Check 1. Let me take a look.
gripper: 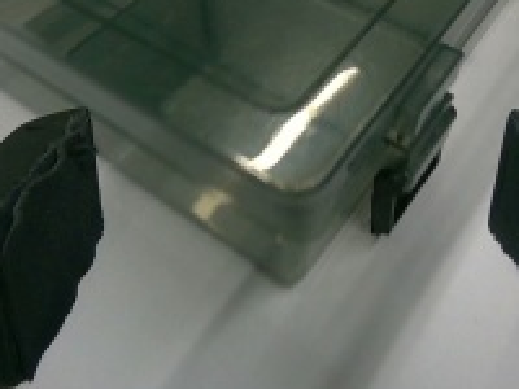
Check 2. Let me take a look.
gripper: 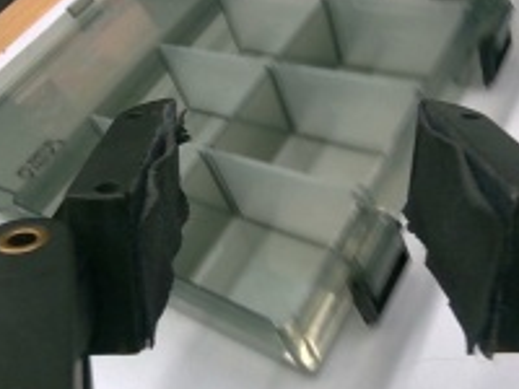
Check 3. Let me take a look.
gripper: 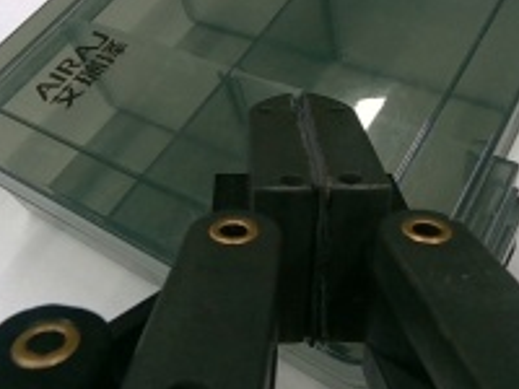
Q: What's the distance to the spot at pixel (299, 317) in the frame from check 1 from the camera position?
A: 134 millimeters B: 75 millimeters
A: A
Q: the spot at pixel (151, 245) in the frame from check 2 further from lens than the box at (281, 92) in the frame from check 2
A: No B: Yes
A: A
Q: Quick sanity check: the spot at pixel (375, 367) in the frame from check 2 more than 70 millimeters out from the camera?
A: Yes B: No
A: A
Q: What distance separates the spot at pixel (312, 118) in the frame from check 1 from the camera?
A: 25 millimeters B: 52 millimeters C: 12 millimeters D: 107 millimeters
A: D
